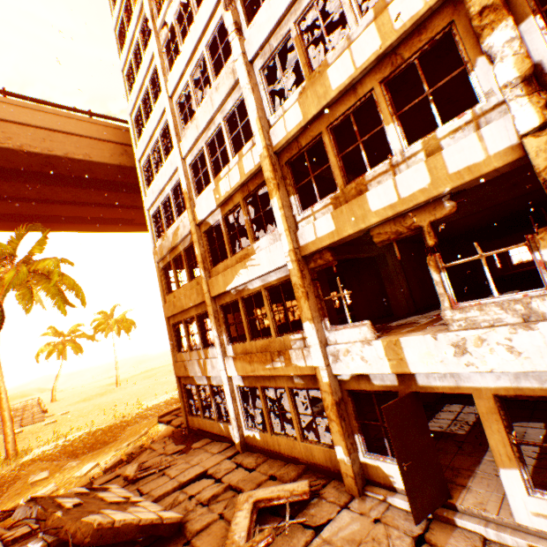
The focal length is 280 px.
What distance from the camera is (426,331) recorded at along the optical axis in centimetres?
556

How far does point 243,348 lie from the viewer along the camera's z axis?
987cm

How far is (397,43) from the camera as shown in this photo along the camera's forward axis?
5.21m

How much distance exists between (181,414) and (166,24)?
20.4m

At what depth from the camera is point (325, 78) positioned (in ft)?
20.8

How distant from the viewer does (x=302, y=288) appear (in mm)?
7166

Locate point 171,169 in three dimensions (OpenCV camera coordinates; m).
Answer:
(-4.62, -4.71, 12.78)

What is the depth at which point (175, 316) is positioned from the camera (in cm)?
1416

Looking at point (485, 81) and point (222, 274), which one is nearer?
point (485, 81)

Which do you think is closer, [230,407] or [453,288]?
[230,407]

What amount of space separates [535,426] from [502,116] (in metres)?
7.22

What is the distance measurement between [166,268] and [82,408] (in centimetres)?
2309

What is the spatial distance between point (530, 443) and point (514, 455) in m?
0.33

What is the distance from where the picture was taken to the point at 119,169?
18982mm

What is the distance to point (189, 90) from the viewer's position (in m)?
12.5

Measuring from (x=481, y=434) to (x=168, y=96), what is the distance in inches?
638

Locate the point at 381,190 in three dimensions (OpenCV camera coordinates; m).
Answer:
(2.14, -1.66, 5.58)

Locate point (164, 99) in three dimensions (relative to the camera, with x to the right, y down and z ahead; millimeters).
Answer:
(-4866, -7786, 12550)

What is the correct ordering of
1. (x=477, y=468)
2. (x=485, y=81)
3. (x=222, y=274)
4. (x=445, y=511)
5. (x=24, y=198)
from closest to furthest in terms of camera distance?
1. (x=485, y=81)
2. (x=445, y=511)
3. (x=477, y=468)
4. (x=222, y=274)
5. (x=24, y=198)

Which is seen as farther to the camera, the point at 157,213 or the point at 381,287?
the point at 157,213

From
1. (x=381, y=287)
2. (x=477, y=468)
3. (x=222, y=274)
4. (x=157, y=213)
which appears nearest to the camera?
(x=477, y=468)

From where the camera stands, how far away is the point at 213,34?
9739mm

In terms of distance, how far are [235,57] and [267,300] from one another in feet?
24.2
